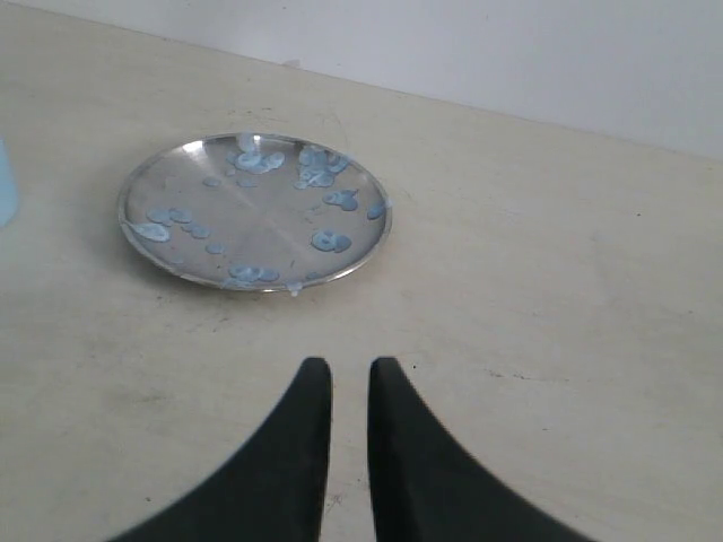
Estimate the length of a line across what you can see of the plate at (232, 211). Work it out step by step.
Physical size ≈ 20.1 cm
Edge pixels: (118, 203), (391, 221)
Size in the image = √((391 − 118)² + (221 − 203)²) = 274 px
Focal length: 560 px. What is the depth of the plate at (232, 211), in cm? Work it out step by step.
Distance = focal length × physical size / size in the image = 560 × 20.1 / 274 = 41.1 cm
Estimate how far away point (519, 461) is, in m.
0.295
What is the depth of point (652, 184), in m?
0.563
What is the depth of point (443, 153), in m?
0.561
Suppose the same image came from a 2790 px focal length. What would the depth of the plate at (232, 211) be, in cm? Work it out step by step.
Distance = focal length × physical size / size in the image = 2790 × 20.1 / 274 = 204.7 cm
